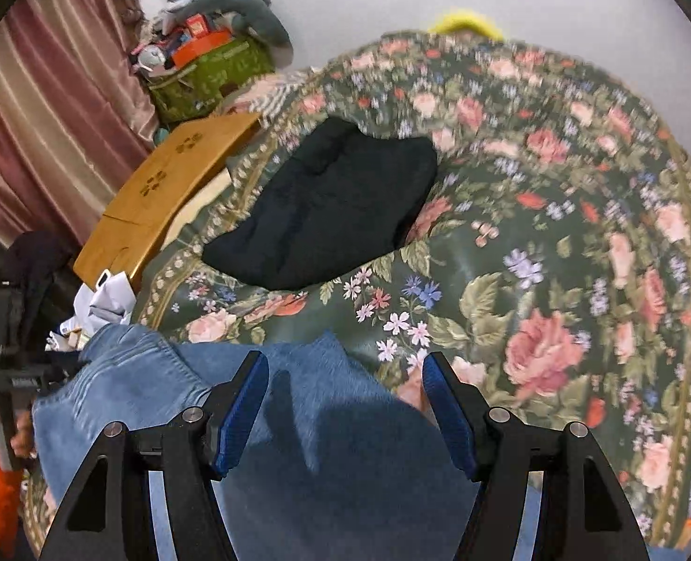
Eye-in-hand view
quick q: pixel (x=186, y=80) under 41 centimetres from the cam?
No.
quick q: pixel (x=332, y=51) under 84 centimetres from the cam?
No.
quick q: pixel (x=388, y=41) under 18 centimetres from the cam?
No.
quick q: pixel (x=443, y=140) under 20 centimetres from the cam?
No.
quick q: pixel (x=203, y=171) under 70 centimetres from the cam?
Yes.
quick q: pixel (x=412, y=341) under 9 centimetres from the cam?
No.
